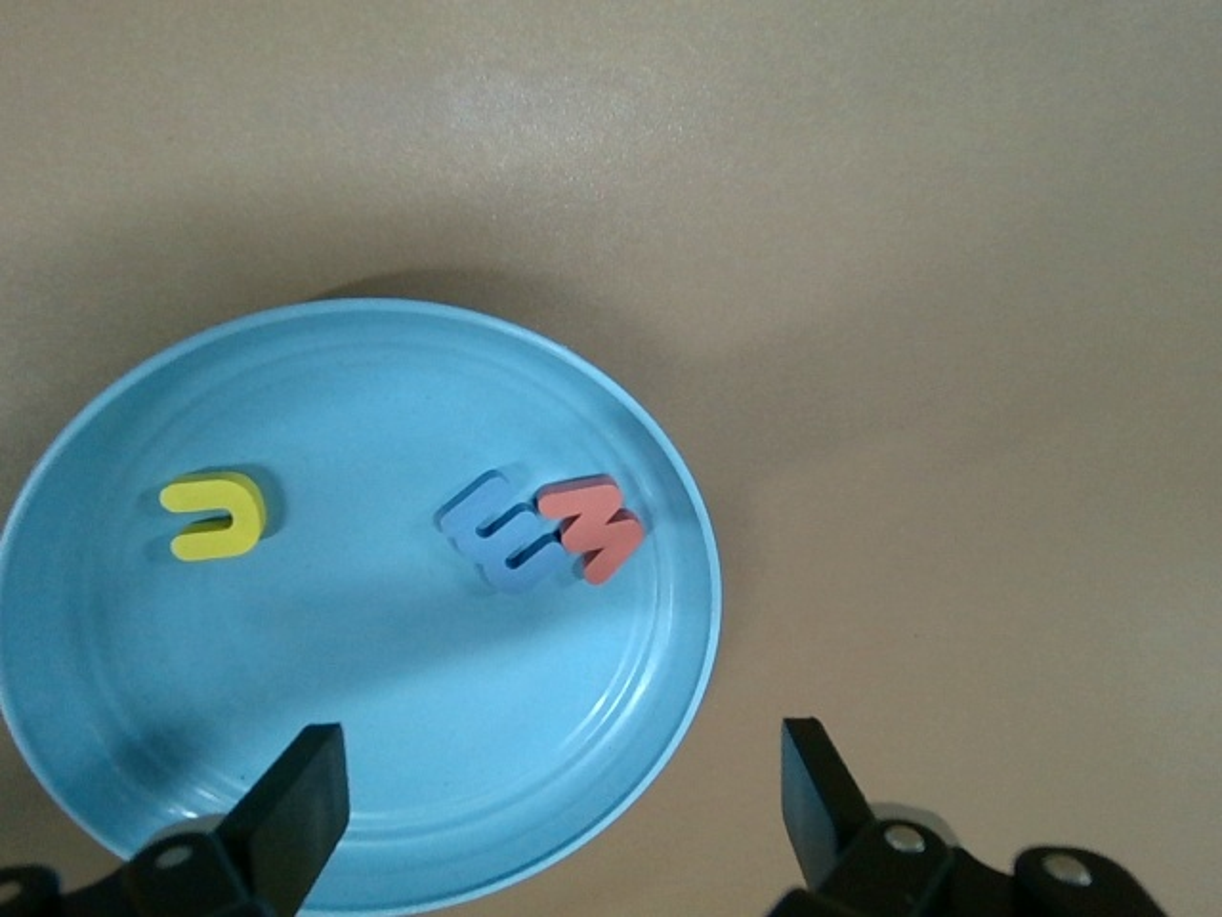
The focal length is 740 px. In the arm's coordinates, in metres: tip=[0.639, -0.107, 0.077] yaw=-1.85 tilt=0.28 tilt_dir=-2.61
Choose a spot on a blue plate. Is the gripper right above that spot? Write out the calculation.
Blue plate: at (382, 325)
Going straight down, the gripper lands at: (530, 583)
Gap right in the image ≈ -0.035 m
Gap up in the image ≈ 0.083 m
Image right, in the arm's axes = (cos(yaw), sin(yaw)) = (cos(-1.85), sin(-1.85)) = (-0.276, -0.961)
Image up, in the arm's axes = (-sin(yaw), cos(yaw)) = (0.961, -0.276)
Move = gap right × image right + gap up × image up = -0.035 × (-0.276, -0.961) + 0.083 × (0.961, -0.276) = (0.089, 0.011) m
Goal = tip + move = (0.639, -0.107) + (0.089, 0.011) = (0.728, -0.096) m
Length of the move = √(0.089² + 0.011²) = 0.090 m
Lined up (within 0.02 m)? 0.090 ≥ 0.02, so no
